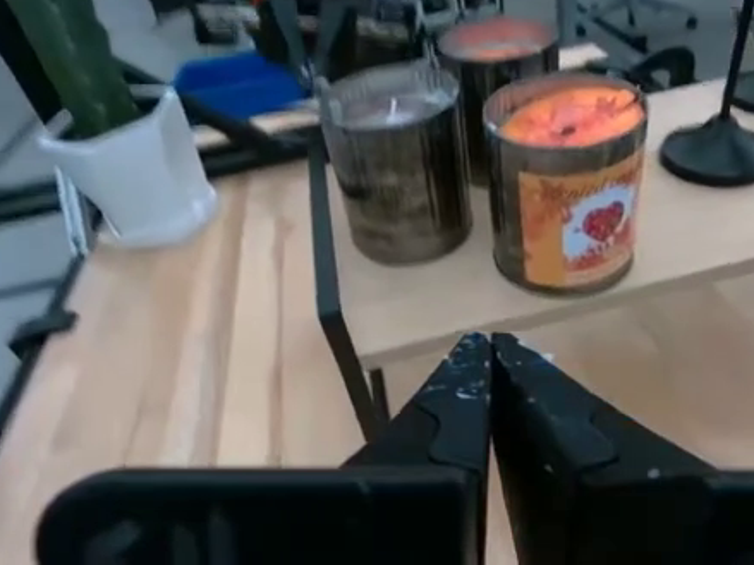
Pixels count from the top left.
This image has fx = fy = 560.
* **the candle jars near (x=567, y=188) left-right relation to gripper:** right
* **the candle jars near (x=567, y=188) distance along gripper axis:** 0.147 meters
* **the candle stick holders near (x=722, y=150) ahead of fingertips along the gripper's pointing direction:** 0.249 meters
